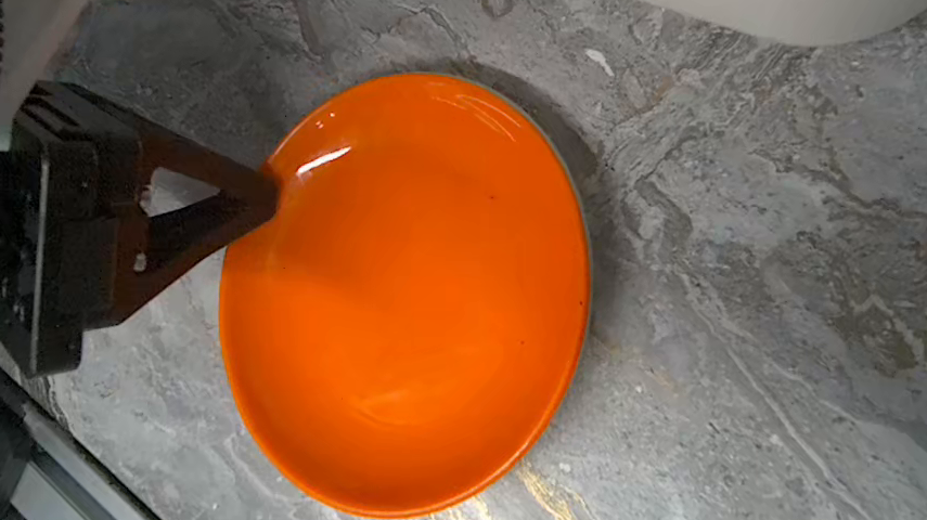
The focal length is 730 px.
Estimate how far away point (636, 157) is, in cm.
26.4
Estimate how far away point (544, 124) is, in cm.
28.0
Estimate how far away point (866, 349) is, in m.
0.23
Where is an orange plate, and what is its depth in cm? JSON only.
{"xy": [402, 302], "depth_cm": 28.6}
